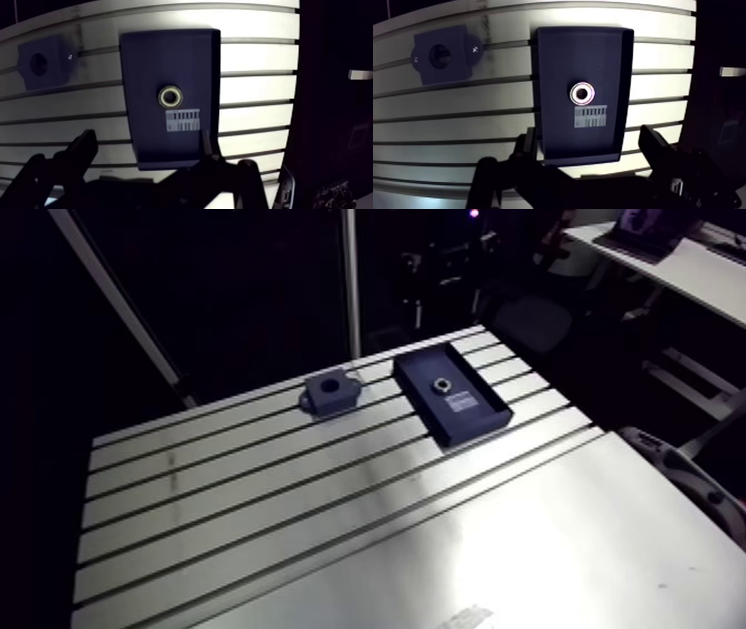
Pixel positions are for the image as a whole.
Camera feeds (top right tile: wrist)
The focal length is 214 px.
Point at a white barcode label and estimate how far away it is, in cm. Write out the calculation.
Position in the image: (594, 116)
Opposite edges: (574, 116), (606, 116)
Size in pixels = 606 − 574 = 32 px
Actual size ≈ 5.1 cm
Depth = focal length × actual size / size in pixels = 214 × 5.1 / 32 = 34.1 cm
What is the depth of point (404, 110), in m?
0.305
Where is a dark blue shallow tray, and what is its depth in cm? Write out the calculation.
Position in the image: (556, 55)
Opposite edges: (533, 97), (629, 97)
Size in pixels = 629 − 533 = 96 px
Actual size ≈ 13.9 cm
Depth = focal length × actual size / size in pixels = 214 × 13.9 / 96 = 31.0 cm
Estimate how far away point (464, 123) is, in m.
0.322
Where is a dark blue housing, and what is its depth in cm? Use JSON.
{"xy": [443, 54], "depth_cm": 27.2}
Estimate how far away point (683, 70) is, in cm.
31.4
